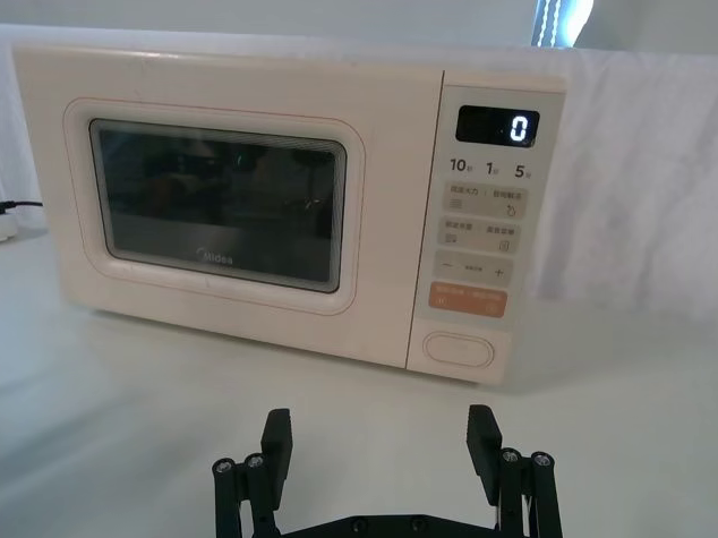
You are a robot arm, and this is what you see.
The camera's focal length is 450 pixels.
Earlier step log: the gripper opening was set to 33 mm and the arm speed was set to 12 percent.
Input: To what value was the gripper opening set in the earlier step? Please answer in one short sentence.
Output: The gripper opening was set to 33 mm.
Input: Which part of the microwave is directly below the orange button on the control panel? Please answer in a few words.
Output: The pill-shaped button
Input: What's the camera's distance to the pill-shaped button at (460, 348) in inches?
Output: About 14.3 inches.
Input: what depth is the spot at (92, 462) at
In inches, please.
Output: About 11.2 inches.
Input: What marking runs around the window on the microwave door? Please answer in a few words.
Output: A thin reddish rounded outline
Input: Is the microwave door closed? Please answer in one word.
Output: Yes
